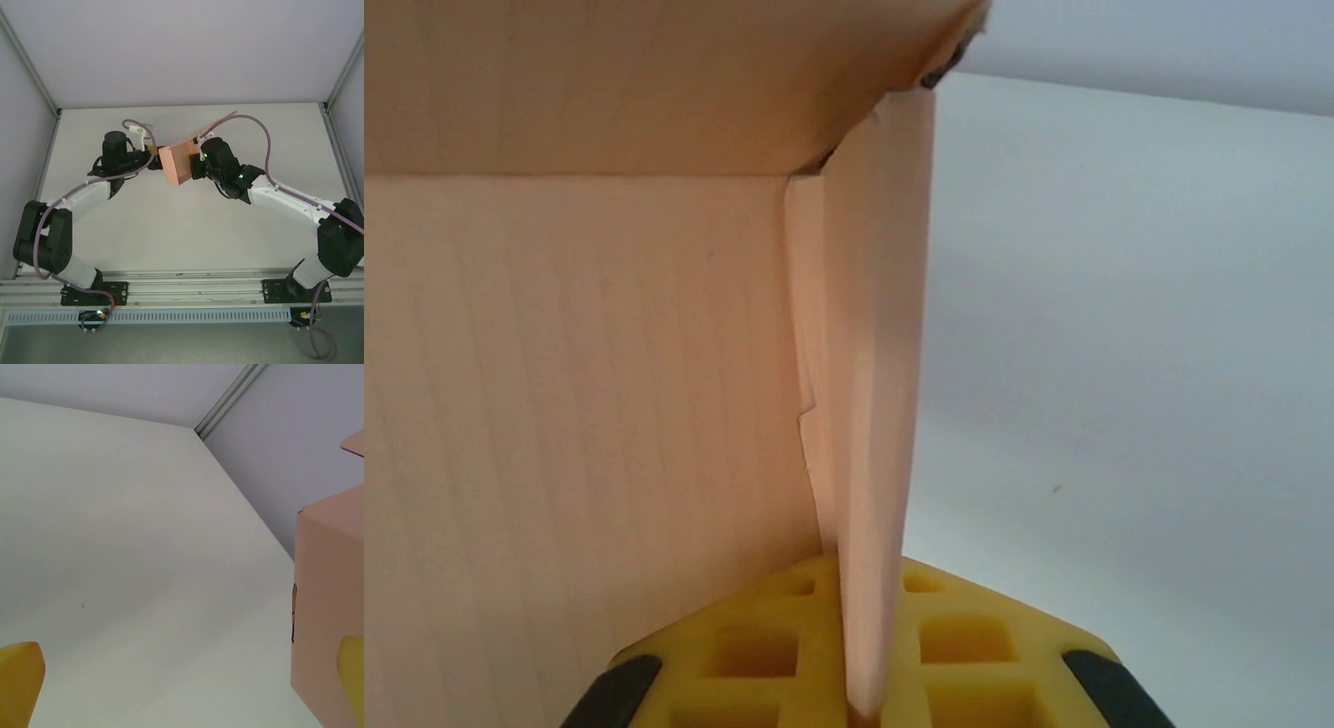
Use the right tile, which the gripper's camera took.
Depth to the spot at pixel (1012, 652), please.
a) 24 centimeters b) 12 centimeters c) 6 centimeters

c

please estimate depth for the spot at pixel (980, 106)
a) 44 centimeters b) 25 centimeters

a

What distance is the box located at (871, 380) from the camera at?
a) 6 centimeters b) 8 centimeters

a

Of the spot at pixel (553, 354) and the spot at pixel (1033, 304), which one is farther from the camera?
a) the spot at pixel (1033, 304) b) the spot at pixel (553, 354)

a

Which is nearer to us in this shot, the spot at pixel (1192, 301) or the spot at pixel (975, 188)?
a) the spot at pixel (975, 188) b) the spot at pixel (1192, 301)

b

quick q: the spot at pixel (1142, 241) under 50 centimeters from the cam?
a) Yes b) No

a

